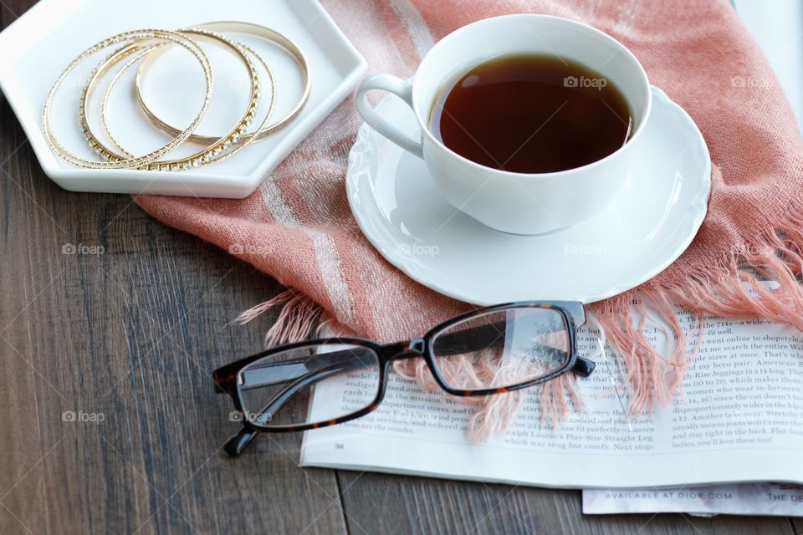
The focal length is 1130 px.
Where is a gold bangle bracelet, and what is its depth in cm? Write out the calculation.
Pixel: (216, 144)
Edges: (84, 95), (269, 112)
Apparent size = √((269 - 84)² + (112 - 95)²) = 186 px
Physical size ≈ 7.8 cm
Depth = focal length × physical size / apparent size = 1130 × 7.8 / 186 = 47.4 cm
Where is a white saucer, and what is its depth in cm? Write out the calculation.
Pixel: (532, 257)
Edges: (359, 225), (703, 215)
Apparent size = √((703 - 359)² + (225 - 215)²) = 344 px
Physical size ≈ 13.3 cm
Depth = focal length × physical size / apparent size = 1130 × 13.3 / 344 = 43.7 cm
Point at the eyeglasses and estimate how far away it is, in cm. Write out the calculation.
Pixel: (366, 368)
Edges: (219, 391), (584, 321)
Apparent size = √((584 - 219)² + (391 - 321)²) = 372 px
Physical size ≈ 13.7 cm
Depth = focal length × physical size / apparent size = 1130 × 13.7 / 372 = 41.6 cm
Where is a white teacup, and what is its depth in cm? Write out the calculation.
Pixel: (498, 185)
Edges: (355, 97), (634, 140)
Apparent size = √((634 - 355)² + (140 - 97)²) = 282 px
Physical size ≈ 10.6 cm
Depth = focal length × physical size / apparent size = 1130 × 10.6 / 282 = 42.5 cm
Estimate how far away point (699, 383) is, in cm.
41.4
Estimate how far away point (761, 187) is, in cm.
44.0
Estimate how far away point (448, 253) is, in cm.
43.5
